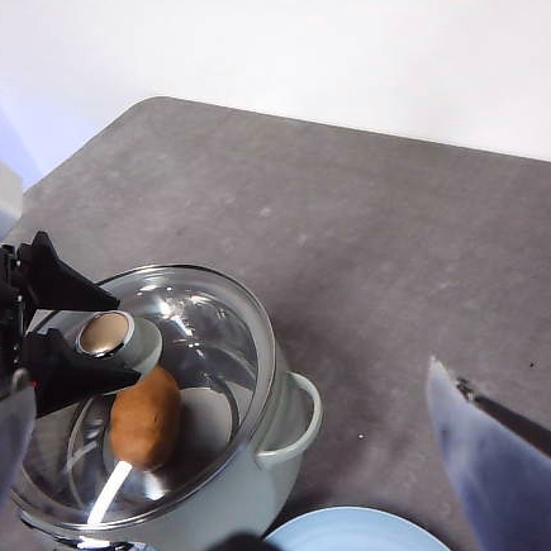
Would a sideways shift to the camera's right take the gripper away from or toward the orange-brown potato? away from
Between the orange-brown potato and the image centre, which has the smaller pixel x-coordinate, the centre or the object? the object
